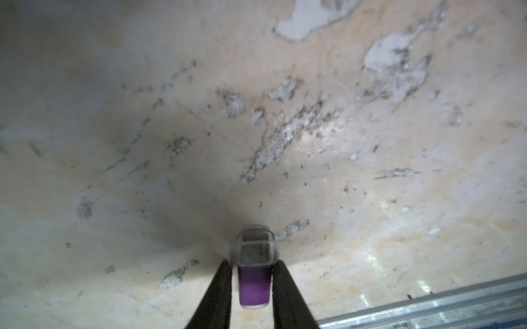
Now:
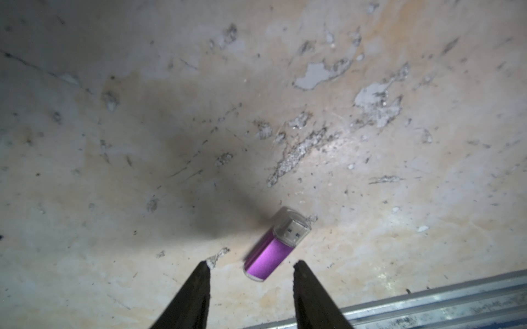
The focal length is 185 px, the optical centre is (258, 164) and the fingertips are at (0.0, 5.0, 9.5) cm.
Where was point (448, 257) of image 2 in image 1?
[459, 261]
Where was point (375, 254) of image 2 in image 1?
[376, 260]
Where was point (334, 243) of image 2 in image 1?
[328, 250]
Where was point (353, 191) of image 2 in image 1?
[355, 189]
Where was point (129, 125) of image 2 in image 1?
[22, 94]
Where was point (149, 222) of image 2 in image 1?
[85, 231]
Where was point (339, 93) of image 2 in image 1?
[343, 47]
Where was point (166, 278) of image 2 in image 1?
[122, 296]
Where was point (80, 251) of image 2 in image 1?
out of view
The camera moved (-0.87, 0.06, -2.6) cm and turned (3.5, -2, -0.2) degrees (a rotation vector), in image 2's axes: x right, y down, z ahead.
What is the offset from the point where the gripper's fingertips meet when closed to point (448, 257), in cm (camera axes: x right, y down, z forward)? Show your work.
In image 1: (459, 261)
Lens distortion: small
With the camera's turn undone = (459, 261) rotated by (-3.5, 2, 0.2) degrees = (481, 281)
Disparity in x = 481 - 448 = 33 px
Pixels from centre = 481 - 258 = 223 px
Depth = (focal length · move right - pixels from centre · move ahead) / disparity = (185 · (-0.87) - 223 · (-2.6)) / 33 = (-160.95 - (-579.8)) / 33 = 418.85 / 33 = 12.7 cm
Right of the camera ≈ 13.2 cm
Down from the camera ≈ 6.0 cm
Offset = (right, down, depth) - fingertips = (13.2, 6.0, 12.7) - (0.0, 5.0, 9.5) = (13.2, 1.0, 3.2) cm
If I closed now, would that point be between the fingertips? no
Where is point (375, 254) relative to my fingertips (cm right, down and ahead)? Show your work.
In image 1: (376, 260)
Lens distortion: small
With the camera's turn undone = (376, 260) rotated by (-3.5, 2, 0.2) degrees = (389, 278)
Disparity in y = 278 - 254 = 24 px
Pixels from centre = 278 - 164 = 114 px
Depth = (focal length · move down - pixels from centre · move ahead) / disparity = (185 · 0.06 - 114 · (-2.6)) / 24 = (11.1 - (-296.4)) / 24 = 307.5 / 24 = 12.8 cm
Right of the camera ≈ 8.1 cm
Down from the camera ≈ 5.9 cm
Offset = (right, down, depth) - fingertips = (8.1, 5.9, 12.8) - (0.0, 5.0, 9.5) = (8.1, 0.9, 3.3) cm
If I closed now, would that point be between the fingertips? no
